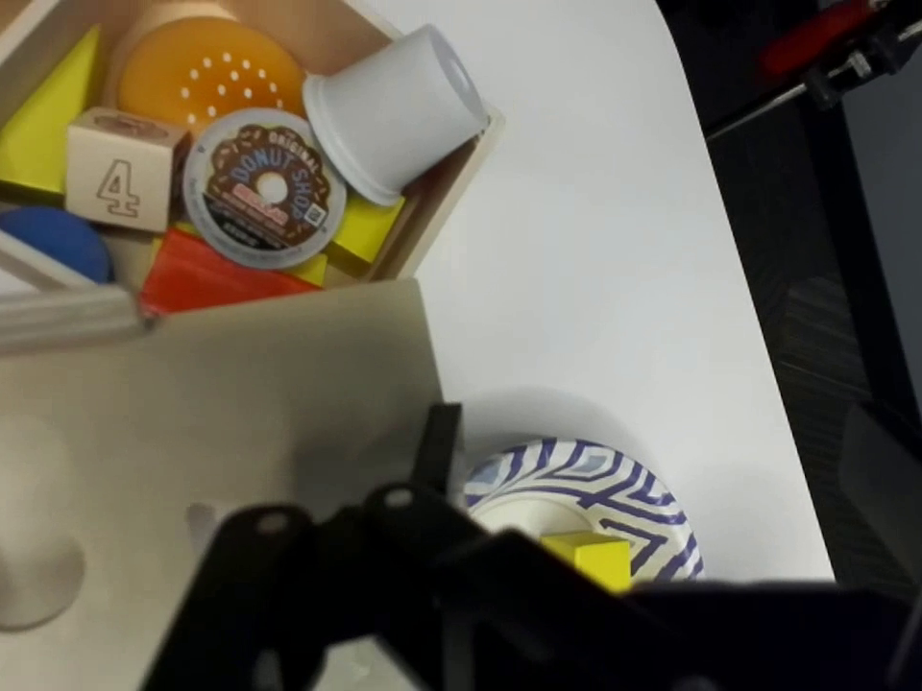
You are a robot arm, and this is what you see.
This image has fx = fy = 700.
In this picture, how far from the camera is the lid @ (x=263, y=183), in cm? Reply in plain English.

Maybe 21.6 cm.

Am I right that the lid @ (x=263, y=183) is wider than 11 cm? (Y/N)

N

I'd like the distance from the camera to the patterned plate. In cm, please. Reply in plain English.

The depth is 31.4 cm.

